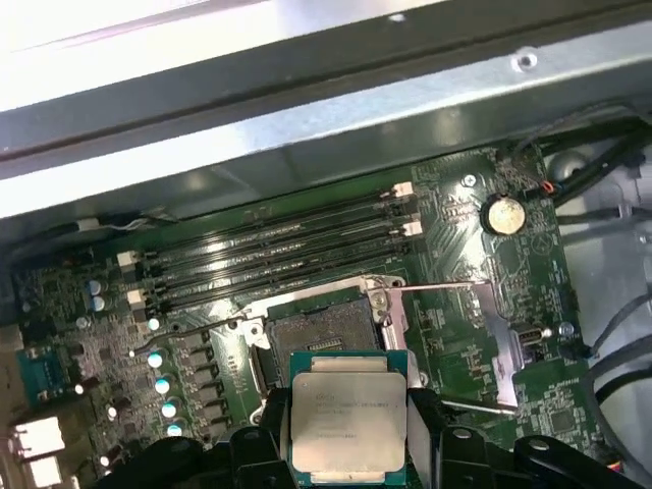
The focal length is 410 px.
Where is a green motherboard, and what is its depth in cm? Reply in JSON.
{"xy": [98, 301], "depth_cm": 22.0}
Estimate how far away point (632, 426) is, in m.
0.245
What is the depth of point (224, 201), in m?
0.216
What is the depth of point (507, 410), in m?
0.221
